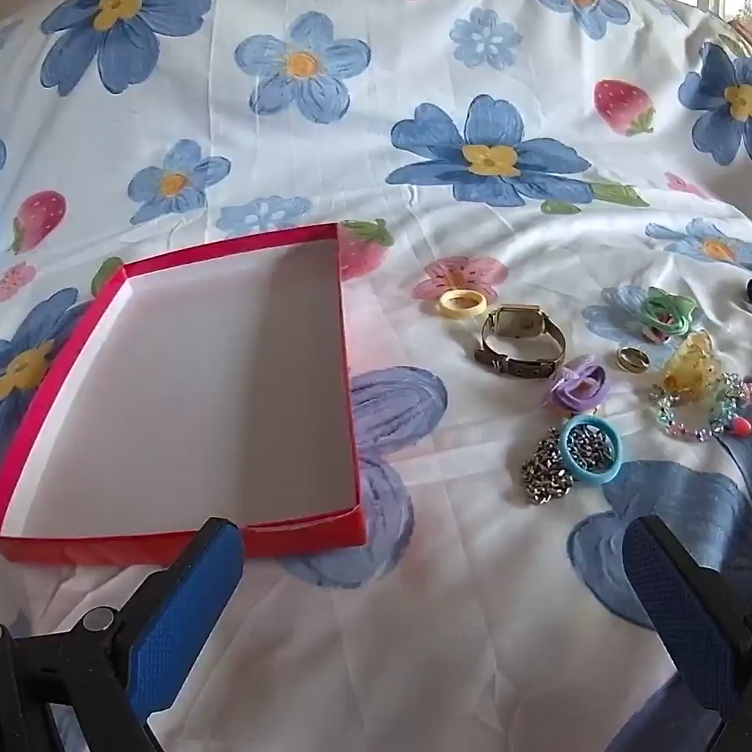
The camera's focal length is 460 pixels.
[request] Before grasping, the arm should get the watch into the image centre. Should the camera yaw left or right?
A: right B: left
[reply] A
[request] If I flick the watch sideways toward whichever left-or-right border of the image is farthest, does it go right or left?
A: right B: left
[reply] B
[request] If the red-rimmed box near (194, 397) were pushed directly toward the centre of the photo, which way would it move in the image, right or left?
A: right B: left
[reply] A
